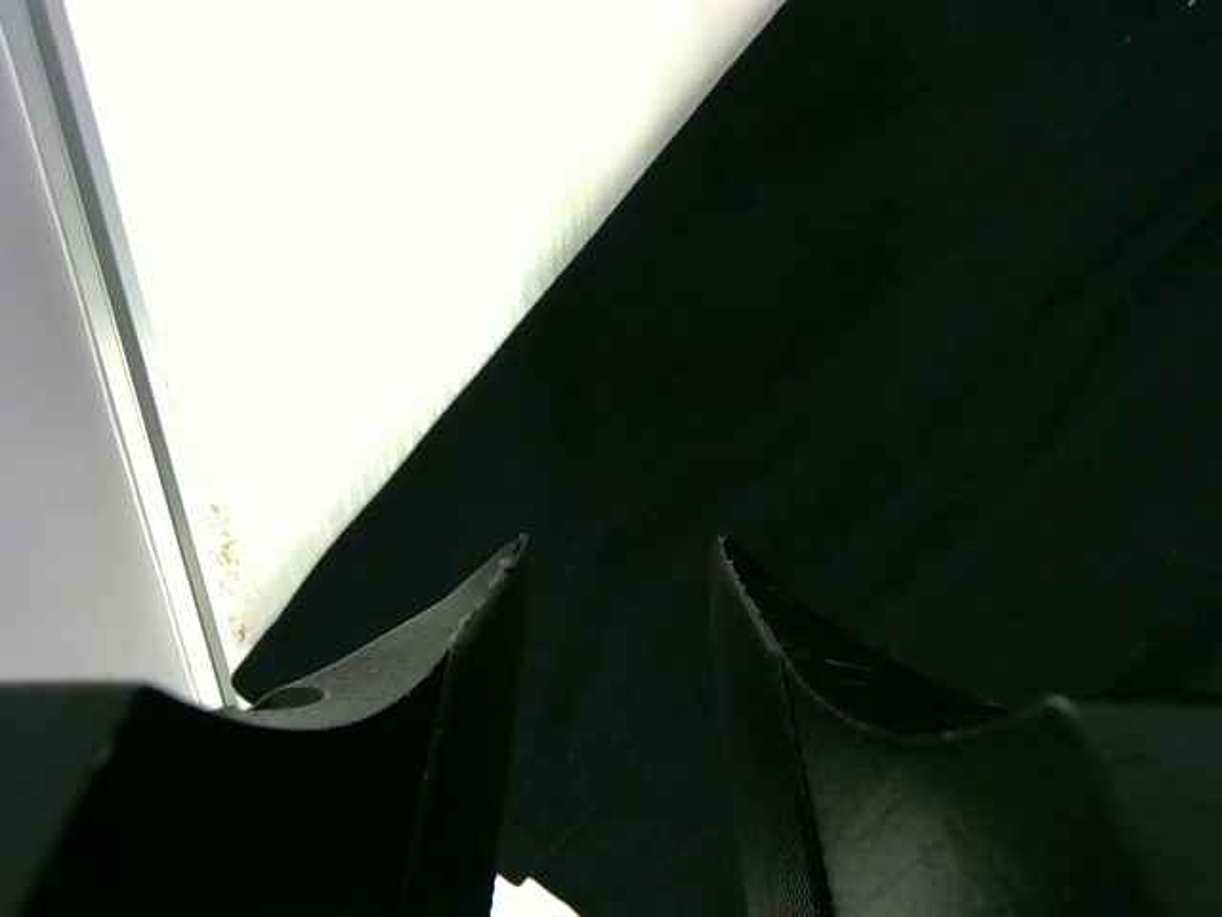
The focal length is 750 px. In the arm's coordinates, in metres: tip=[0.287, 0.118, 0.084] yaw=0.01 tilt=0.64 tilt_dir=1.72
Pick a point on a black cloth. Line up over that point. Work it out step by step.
Black cloth: pixel (888, 335)
Going straight down, the gripper lands at: (640, 471)
Gap right in the image ≈ 0.066 m
Gap up in the image ≈ 0.038 m
Image right, in the arm's axes = (cos(yaw), sin(yaw)) = (cos(0.01), sin(0.01)) = (1.000, 0.010)
Image up, in the arm's axes = (-sin(yaw), cos(yaw)) = (-0.010, 1.000)
Move = gap right × image right + gap up × image up = 0.066 × (1.000, 0.010) + 0.038 × (-0.010, 1.000) = (0.066, 0.039) m
Goal = tip + move = (0.287, 0.118) + (0.066, 0.039) = (0.353, 0.157) m
Distance to move = √(0.066² + 0.039²) = 0.077 m
Lined up already (within 0.02 m)? 0.077 ≥ 0.02, so no
